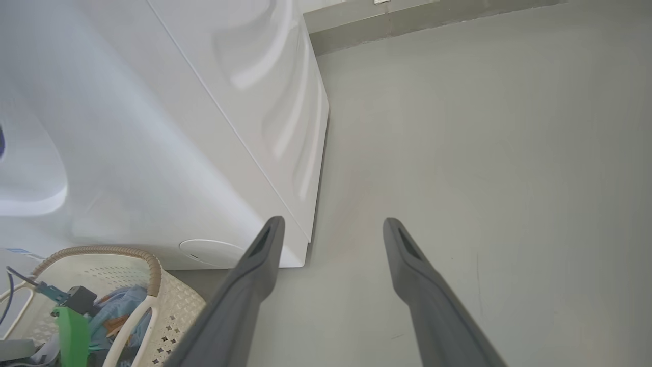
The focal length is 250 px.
In the real scene, the spot at (159, 246) and the basket at (152, 270) are separated by 2.9 cm, point to point.
The distance between the lens and the spot at (47, 216) is 26.0 cm.
The vector from the washing machine at (152, 128) to the spot at (390, 195) has a length of 30.0 cm.
The distance from the camera to the spot at (93, 193) is 21.0 cm.
